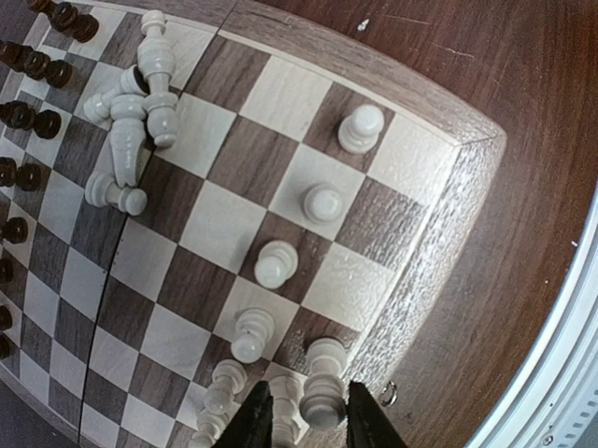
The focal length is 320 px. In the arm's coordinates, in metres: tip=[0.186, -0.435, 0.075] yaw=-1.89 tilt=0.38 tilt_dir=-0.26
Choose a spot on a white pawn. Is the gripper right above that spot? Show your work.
White pawn: at (360, 130)
Going straight down, the gripper lands at: (311, 395)
Gap right in the image ~ 0.016 m
Gap up in the image ~ 0.086 m
Image right, in the arm's axes = (cos(yaw), sin(yaw)) = (cos(-1.89), sin(-1.89)) = (-0.314, -0.949)
Image up, in the arm's axes = (-sin(yaw), cos(yaw)) = (0.949, -0.314)
Move = gap right * image right + gap up * image up = 0.016 * (-0.314, -0.949) + 0.086 * (0.949, -0.314) = (0.077, -0.042) m
New position = tip + move = (0.186, -0.435) + (0.077, -0.042) = (0.263, -0.477) m
Distance to move = sqrt(0.077**2 + (-0.042)**2) = 0.088 m
Lined up (within 0.02 m)? 0.088 >= 0.02, so no
